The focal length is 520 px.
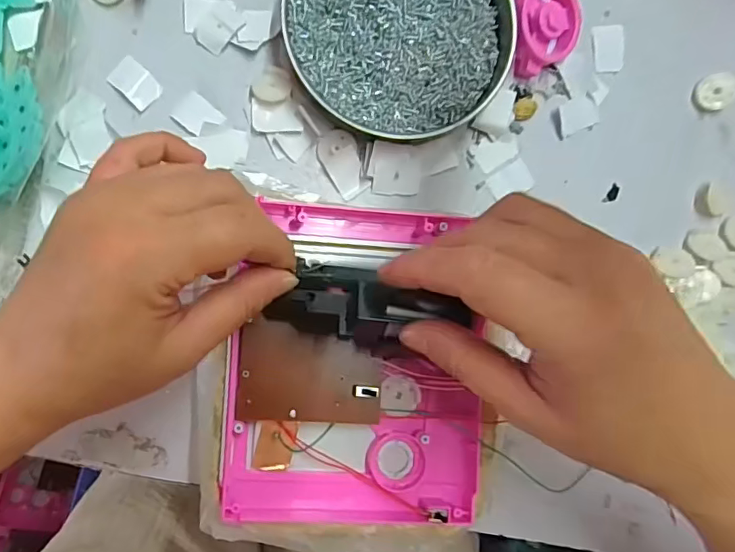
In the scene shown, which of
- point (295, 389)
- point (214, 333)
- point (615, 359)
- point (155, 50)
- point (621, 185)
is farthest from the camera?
point (621, 185)

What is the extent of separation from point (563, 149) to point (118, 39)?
0.932 ft

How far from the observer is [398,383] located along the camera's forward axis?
286 mm

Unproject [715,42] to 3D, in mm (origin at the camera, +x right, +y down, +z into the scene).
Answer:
(226, -155, 391)

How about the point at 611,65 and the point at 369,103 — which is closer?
the point at 369,103

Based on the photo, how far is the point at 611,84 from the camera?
0.370 meters

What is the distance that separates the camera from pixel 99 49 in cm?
28.8

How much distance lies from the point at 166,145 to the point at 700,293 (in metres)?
0.336

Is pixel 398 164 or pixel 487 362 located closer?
pixel 487 362

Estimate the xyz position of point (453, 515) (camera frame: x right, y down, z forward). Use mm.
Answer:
(43, 126, 278)

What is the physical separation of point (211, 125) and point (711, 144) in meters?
0.329

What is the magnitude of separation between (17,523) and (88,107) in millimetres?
685

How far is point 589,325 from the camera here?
0.579 feet

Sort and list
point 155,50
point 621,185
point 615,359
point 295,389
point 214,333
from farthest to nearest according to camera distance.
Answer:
point 621,185, point 155,50, point 295,389, point 214,333, point 615,359

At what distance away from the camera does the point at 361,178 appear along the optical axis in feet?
1.060

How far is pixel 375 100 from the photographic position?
31.4cm

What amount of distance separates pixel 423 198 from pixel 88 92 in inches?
8.21

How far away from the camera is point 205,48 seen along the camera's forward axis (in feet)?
0.998

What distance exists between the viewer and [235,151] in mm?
304

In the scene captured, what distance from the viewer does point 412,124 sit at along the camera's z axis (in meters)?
0.313

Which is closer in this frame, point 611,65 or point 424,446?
point 424,446

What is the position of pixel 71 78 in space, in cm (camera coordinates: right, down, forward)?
(-17.1, -11.4, 28.1)

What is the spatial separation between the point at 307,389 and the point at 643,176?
26.4cm
